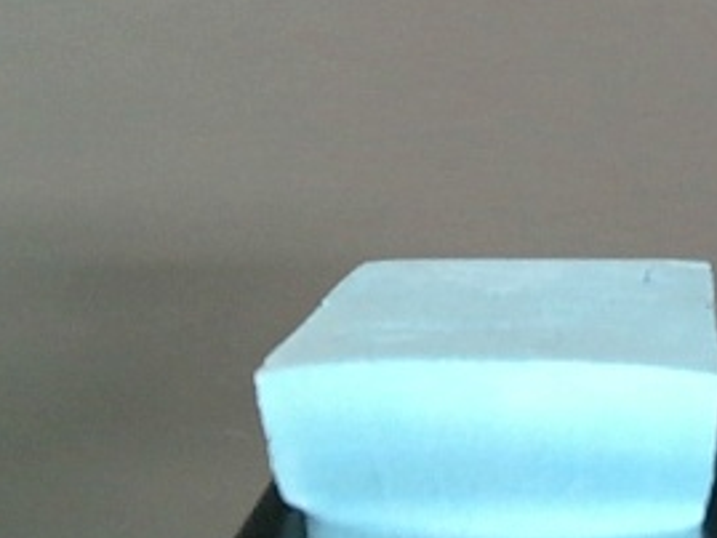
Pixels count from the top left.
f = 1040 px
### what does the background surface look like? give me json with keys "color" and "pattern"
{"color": "grayish brown", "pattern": "plain"}

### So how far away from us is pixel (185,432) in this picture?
474 mm from the camera.

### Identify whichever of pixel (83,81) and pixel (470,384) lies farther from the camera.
Probably pixel (83,81).

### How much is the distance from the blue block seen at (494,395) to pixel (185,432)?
Best guess: 356 mm.

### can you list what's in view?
a pale blue block-like object with dark bits at its lower sides, in front of a plain grayish-brown surface.

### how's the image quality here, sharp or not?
soft and a bit grainy

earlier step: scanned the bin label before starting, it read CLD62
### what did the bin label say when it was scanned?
it read CLD62

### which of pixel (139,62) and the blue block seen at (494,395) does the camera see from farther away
Pixel (139,62), I'd say.

